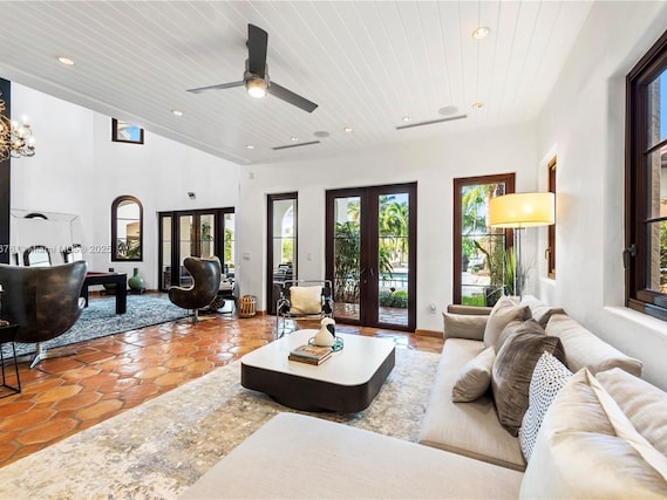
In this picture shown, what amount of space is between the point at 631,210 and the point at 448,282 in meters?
2.79

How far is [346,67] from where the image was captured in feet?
9.24

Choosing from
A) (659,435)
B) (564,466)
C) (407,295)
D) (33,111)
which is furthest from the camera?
(33,111)

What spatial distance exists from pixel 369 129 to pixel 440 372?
3.32 meters

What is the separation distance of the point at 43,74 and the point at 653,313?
4938 millimetres

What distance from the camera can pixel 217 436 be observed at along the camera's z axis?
2106 millimetres

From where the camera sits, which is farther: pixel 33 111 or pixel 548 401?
pixel 33 111

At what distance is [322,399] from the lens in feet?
7.37

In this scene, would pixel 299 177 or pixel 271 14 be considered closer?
pixel 271 14

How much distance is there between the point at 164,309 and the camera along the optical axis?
617 centimetres

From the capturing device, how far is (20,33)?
7.82 ft

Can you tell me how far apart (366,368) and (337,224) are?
3.25 metres

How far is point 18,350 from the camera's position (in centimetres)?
372

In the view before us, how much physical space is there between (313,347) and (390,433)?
0.93m

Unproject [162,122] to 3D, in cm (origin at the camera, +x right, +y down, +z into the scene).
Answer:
(-225, -168, 411)

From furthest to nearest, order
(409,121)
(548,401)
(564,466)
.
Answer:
(409,121)
(548,401)
(564,466)

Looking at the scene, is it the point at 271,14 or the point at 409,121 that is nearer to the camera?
the point at 271,14

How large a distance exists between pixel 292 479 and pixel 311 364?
1429mm

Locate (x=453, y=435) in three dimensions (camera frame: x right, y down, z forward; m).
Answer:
(0.54, 0.84, 1.40)

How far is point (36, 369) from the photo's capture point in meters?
3.22

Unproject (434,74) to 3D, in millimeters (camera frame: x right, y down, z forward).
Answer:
(944, -1646, 2893)

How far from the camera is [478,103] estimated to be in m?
3.49

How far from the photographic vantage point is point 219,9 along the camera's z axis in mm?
2122
